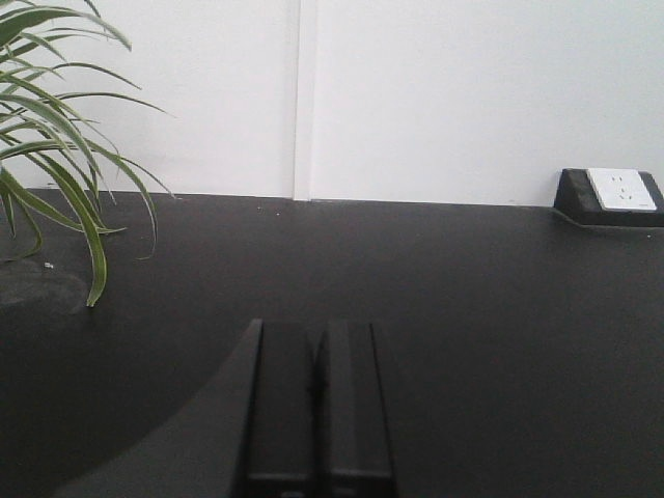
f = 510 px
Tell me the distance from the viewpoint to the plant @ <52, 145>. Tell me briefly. 18.8 inches or so.
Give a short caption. Black table with plant and socket
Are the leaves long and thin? Yes, long and thin.
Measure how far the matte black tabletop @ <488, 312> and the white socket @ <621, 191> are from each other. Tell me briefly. Somewhere around 17.6 inches.
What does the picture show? A mostly bare black tabletop against a white wall, with long green leaves hanging in at the left, a white socket panel at the right and dark gripper fingers in front.
